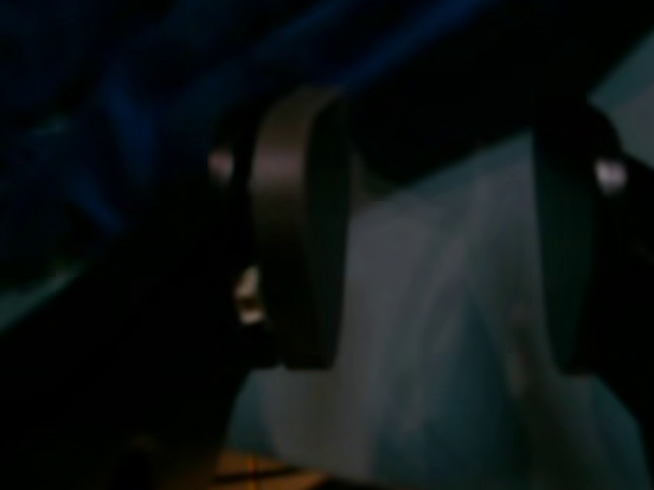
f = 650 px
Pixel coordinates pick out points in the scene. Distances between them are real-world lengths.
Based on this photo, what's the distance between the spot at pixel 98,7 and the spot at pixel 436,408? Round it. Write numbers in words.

seven inches

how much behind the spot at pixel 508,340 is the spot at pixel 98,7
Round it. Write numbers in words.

four inches

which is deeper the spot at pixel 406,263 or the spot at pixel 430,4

the spot at pixel 406,263

